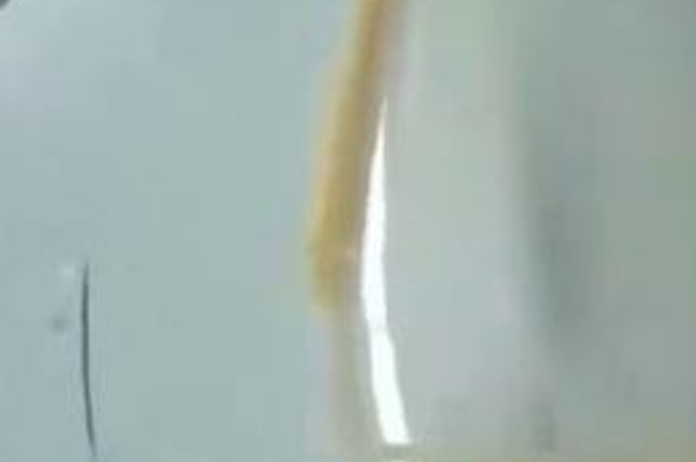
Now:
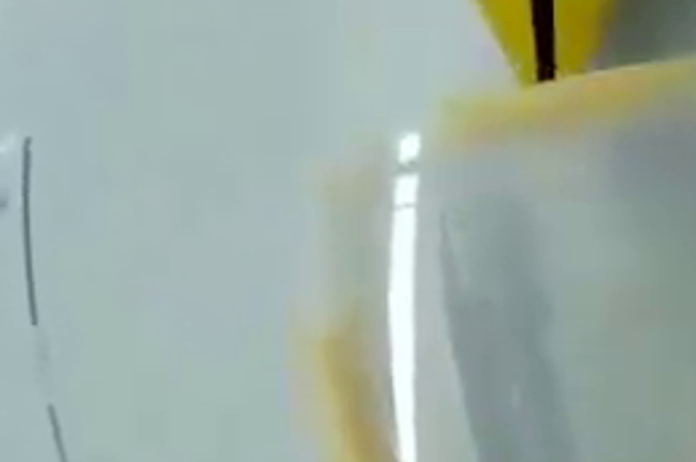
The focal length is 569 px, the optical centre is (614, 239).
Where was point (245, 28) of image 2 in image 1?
[312, 210]
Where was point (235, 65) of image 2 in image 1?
[303, 247]
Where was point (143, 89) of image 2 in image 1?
[209, 252]
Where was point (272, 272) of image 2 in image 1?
[346, 445]
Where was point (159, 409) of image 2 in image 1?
out of view
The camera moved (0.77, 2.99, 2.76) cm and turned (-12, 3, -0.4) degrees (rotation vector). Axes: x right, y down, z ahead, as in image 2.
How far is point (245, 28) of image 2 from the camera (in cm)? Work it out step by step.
Same point in image 1: (312, 210)
Lens distortion: too large to triangulate
Depth ≈ 20.4 cm
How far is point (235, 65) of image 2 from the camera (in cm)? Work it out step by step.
Same point in image 1: (303, 247)
Lens distortion: too large to triangulate
Depth ≈ 20.3 cm
